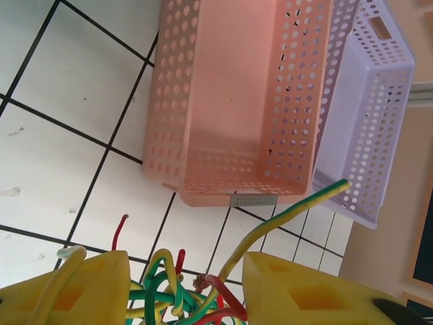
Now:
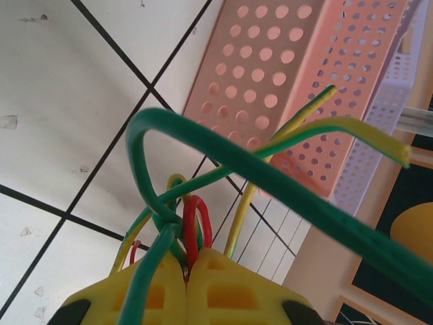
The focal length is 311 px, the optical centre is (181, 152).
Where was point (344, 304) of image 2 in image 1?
[409, 300]
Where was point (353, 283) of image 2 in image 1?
[414, 277]
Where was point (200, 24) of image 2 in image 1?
[137, 93]
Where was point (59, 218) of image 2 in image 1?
[63, 245]
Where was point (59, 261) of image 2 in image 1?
hidden
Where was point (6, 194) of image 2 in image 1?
[23, 234]
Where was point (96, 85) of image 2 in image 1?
[66, 156]
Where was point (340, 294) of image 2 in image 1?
[403, 290]
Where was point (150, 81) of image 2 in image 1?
[107, 143]
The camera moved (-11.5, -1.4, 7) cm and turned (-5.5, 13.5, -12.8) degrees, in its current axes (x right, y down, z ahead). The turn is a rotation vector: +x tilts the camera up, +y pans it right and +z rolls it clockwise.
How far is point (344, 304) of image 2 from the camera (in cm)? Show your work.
In image 1: (409, 300)
Lens distortion: small
With the camera's turn undone = (409, 300) rotated by (5.5, -13.5, 12.8) degrees = (277, 283)
Parallax in x = 277 − 344 = -67 px
Pixels from centre = 277 − 181 = 96 px
Depth = (focal length × move right − pixels from centre × move ahead) ÷ parallax = (311 × (-11.5) − 96 × 7) ÷ (-67) = (-3576.5 − 672) ÷ (-67) = -4248.5 ÷ (-67) = 63.4 cm
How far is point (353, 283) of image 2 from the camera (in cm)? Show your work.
In image 1: (414, 277)
Lens distortion: small
With the camera's turn undone = (414, 277) rotated by (5.5, -13.5, 12.8) degrees = (286, 265)
Parallax in x = 286 − 353 = -67 px
Pixels from centre = 286 − 181 = 105 px
Depth = (focal length × move right − pixels from centre × move ahead) ÷ parallax = (311 × (-11.5) − 105 × 7) ÷ (-67) = (-3576.5 − 735) ÷ (-67) = -4311.5 ÷ (-67) = 64.4 cm
